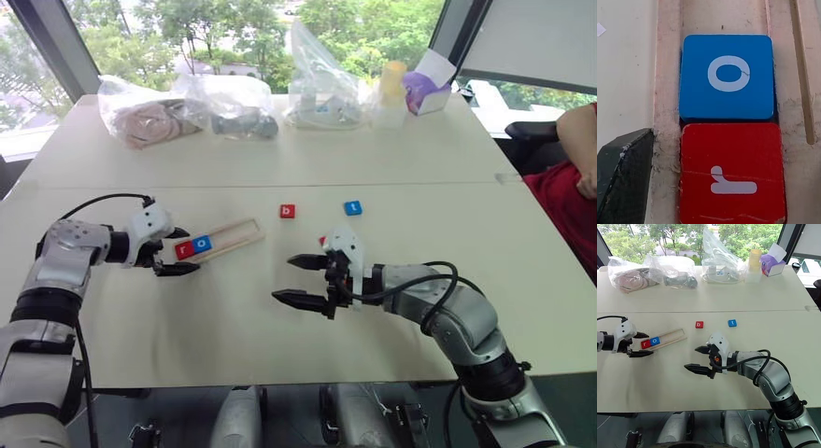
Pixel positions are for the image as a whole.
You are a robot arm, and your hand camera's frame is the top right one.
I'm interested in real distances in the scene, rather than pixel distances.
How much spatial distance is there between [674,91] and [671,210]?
0.129 ft

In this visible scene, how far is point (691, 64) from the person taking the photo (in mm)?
105

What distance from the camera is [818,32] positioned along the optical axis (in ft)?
0.357

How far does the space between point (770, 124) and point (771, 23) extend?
4.0 centimetres

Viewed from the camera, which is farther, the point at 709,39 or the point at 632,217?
the point at 709,39

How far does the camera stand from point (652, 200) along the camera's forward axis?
0.305ft

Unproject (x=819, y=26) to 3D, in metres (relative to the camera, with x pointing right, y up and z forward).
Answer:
(0.041, 0.032, 0.110)

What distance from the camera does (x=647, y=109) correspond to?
10.8cm

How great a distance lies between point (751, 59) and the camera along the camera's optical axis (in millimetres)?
106

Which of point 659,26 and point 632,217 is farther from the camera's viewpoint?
point 659,26

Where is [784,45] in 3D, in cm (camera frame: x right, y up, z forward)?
(2.7, 2.4, 10.8)

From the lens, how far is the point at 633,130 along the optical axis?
10.5cm

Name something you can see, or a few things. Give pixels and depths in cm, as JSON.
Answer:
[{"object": "wooden tray", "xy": [800, 2], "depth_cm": 11.4}]

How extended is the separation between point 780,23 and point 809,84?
1.06 inches

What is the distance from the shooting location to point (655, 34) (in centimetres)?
11.7

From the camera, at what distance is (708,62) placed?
0.106 meters

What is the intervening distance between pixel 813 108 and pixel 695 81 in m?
0.041
